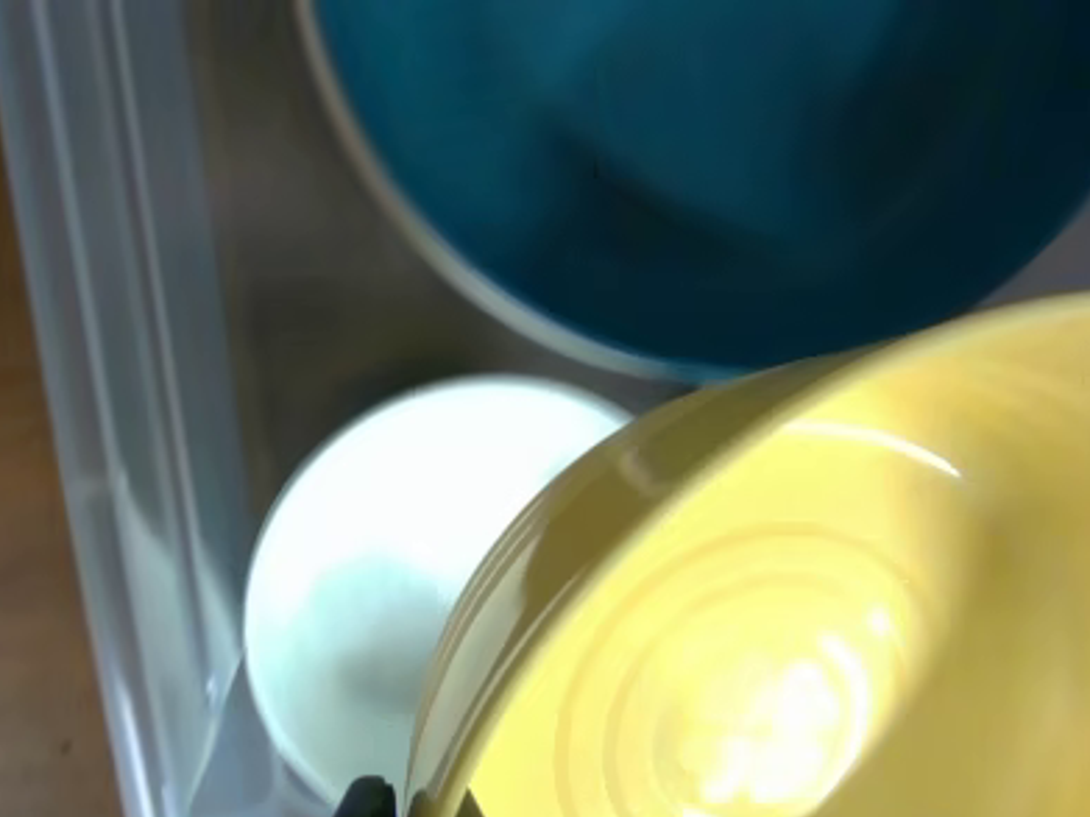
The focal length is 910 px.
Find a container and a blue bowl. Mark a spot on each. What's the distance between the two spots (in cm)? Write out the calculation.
Container: pixel (243, 310), depth ≈ 26.3 cm
Blue bowl: pixel (728, 185), depth ≈ 25.1 cm
Offset in the image plane ≈ 14.1 cm
Depth offset = 26.3 − 25.1 = 1.2 cm
Total distance = √(offset in the image plane² + depth offset²) = √(14.1² + 1.2²) = 14.2 cm
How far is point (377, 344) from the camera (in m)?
0.270
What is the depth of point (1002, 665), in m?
0.135
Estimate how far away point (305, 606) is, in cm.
26.0
